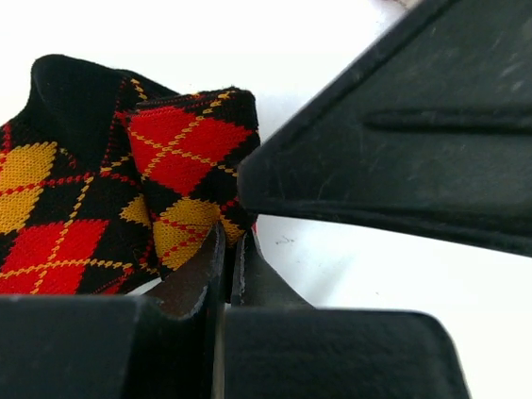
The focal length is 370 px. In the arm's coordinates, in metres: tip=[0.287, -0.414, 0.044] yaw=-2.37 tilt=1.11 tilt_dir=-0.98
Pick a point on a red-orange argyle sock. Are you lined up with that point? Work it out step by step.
Red-orange argyle sock: at (49, 217)
Where the gripper would land, going straight down: (235, 234)
Error right in the picture ≈ -0.072 m
Error up in the picture ≈ 0.006 m
Picture right, in the arm's axes = (cos(yaw), sin(yaw)) = (cos(-2.37), sin(-2.37)) = (-0.717, -0.697)
Picture up, in the arm's axes = (-sin(yaw), cos(yaw)) = (0.697, -0.717)
Move = error right * picture right + error up * picture up = -0.072 * (-0.717, -0.697) + 0.006 * (0.697, -0.717) = (0.056, 0.046) m
Target = tip + move = (0.287, -0.414) + (0.056, 0.046) = (0.343, -0.368) m
Distance to move = sqrt(0.056^2 + 0.046^2) = 0.072 m
Lined up (within 0.02 m)? 0.072 >= 0.02, so no
